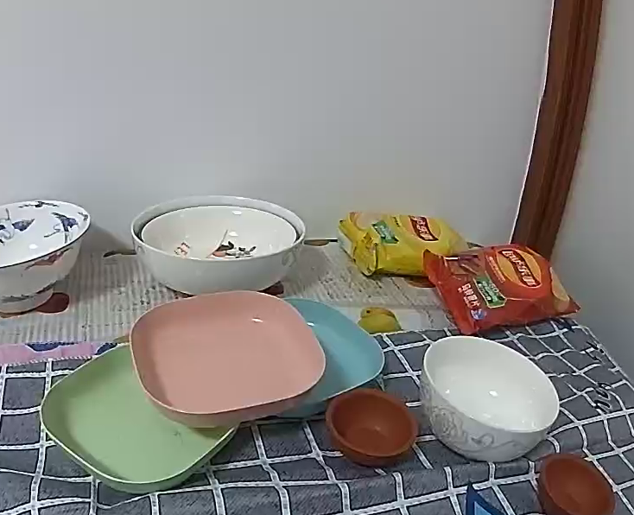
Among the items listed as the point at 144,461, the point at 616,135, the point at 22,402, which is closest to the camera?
the point at 144,461

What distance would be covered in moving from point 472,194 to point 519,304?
0.292 metres

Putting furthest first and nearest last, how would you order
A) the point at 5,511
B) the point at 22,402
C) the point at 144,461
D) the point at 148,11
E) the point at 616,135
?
the point at 616,135 → the point at 148,11 → the point at 22,402 → the point at 144,461 → the point at 5,511

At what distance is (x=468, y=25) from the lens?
715 mm

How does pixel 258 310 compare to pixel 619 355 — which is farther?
pixel 619 355

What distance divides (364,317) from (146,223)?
276mm

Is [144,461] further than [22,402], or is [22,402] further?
[22,402]

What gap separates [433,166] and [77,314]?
1.781 ft

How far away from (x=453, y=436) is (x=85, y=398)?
296mm

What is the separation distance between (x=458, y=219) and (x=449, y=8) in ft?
1.104

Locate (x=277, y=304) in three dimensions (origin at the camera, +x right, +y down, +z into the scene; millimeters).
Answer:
(-34, 40, 455)

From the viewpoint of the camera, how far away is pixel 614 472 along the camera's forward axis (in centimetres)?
40.8

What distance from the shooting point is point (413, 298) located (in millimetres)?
640

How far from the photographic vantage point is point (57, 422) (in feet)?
1.169

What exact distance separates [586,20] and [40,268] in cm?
82.8

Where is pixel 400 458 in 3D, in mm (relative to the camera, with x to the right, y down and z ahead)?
(69, 154, 395)

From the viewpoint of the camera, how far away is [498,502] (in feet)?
1.183

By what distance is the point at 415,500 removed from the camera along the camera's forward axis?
13.77 inches

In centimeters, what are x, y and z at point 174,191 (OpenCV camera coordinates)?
(-18.0, -9.1, 67.6)

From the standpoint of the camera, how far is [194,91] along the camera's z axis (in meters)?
0.636

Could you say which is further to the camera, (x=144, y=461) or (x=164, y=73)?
(x=164, y=73)

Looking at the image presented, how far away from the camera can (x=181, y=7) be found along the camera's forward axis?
58.9 centimetres

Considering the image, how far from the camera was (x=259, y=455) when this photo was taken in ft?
1.239
